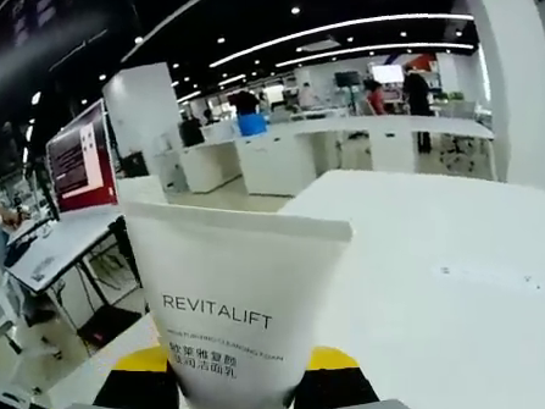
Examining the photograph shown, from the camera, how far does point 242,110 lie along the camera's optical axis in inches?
174.10

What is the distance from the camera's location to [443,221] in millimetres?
547

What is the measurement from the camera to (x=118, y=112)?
4.087 metres

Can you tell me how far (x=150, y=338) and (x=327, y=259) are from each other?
43.6cm

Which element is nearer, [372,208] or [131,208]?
[131,208]

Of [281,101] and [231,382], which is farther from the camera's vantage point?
[281,101]

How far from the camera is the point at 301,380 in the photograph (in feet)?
0.248

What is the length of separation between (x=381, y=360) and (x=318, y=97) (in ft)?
19.881

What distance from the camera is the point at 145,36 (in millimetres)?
2980

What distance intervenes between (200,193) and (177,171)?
85.6 cm

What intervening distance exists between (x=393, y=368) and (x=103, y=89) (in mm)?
5779

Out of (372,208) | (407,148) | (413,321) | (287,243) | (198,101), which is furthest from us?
(198,101)

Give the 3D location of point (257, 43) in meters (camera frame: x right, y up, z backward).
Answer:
(-0.179, 3.443, -4.729)

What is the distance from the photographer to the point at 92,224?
0.442 meters

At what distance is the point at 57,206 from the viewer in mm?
566

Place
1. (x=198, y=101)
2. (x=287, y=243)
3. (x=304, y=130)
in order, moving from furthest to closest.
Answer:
(x=198, y=101) > (x=304, y=130) > (x=287, y=243)

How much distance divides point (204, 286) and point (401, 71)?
5215mm

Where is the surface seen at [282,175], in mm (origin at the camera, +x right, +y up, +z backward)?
(114, 334, -2938)

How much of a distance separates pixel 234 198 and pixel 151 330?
2.981 m

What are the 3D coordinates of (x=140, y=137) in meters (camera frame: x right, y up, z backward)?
(-2.303, 1.272, -4.102)

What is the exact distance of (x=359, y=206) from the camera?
0.703 meters

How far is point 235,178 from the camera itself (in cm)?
417.6

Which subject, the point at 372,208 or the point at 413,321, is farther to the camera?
the point at 372,208
